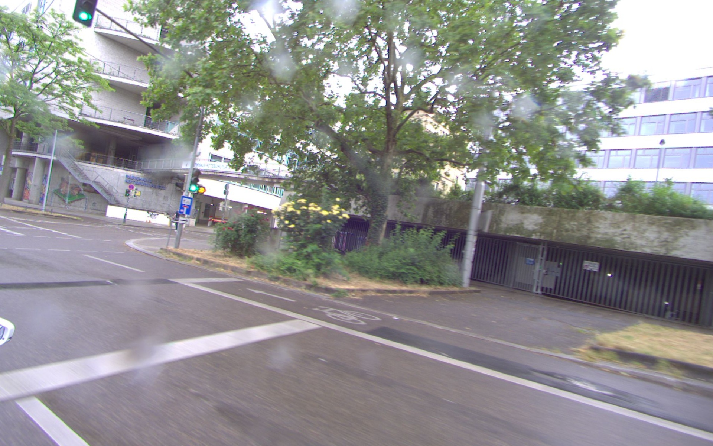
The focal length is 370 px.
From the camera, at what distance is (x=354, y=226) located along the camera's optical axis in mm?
32905

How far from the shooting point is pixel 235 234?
12574 millimetres

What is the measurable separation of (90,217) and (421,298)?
30.8 metres

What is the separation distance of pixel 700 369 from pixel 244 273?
999 cm

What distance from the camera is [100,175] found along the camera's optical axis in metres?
36.8

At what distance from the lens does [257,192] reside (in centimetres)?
4405

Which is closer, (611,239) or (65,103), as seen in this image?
(611,239)

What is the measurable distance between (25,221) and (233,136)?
13.3 m

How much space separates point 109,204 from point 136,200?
3.03 metres

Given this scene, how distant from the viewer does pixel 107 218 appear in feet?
107

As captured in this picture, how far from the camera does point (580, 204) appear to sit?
17.0 m

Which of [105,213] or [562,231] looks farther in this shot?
[105,213]

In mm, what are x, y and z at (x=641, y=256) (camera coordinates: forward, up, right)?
(16440, -1024, 12719)

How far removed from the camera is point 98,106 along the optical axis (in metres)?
36.6

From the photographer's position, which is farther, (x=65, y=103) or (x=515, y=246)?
(x=65, y=103)

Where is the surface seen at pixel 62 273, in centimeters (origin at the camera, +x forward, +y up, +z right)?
(750, -80, -604)

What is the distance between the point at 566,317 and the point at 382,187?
8198 millimetres

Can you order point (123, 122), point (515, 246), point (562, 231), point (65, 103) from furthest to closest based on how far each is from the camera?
point (123, 122) → point (65, 103) → point (515, 246) → point (562, 231)

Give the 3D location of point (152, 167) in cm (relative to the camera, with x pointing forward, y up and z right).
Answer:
(4256, 731, -2388)

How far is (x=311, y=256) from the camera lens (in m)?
10.7

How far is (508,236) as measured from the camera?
1842 cm

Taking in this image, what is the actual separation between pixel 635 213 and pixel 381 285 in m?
11.9

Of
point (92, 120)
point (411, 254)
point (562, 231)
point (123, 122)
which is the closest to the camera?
point (411, 254)
